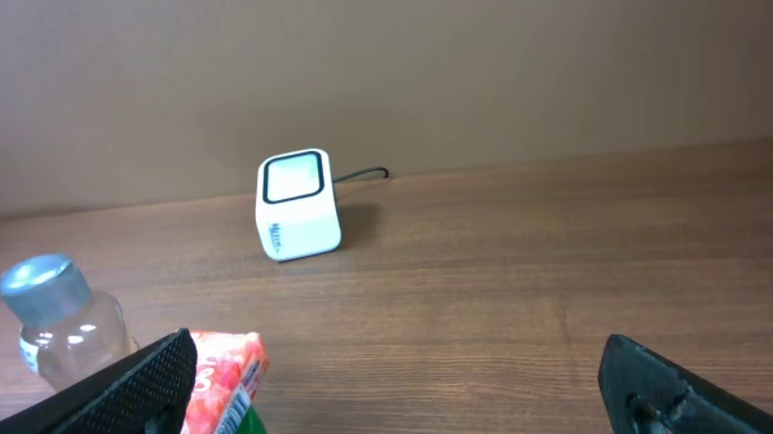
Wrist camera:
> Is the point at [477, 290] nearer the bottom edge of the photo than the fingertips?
No.
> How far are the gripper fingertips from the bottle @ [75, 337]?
About 200 mm from the bottle @ [75, 337].
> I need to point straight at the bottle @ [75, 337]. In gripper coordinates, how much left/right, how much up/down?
To center the bottle @ [75, 337] on the tool axis, the gripper moves 162 mm left and 78 mm down.
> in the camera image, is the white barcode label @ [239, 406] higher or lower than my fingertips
In the camera image, the white barcode label @ [239, 406] appears lower than the fingertips.
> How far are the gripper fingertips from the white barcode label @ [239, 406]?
About 136 mm from the white barcode label @ [239, 406].
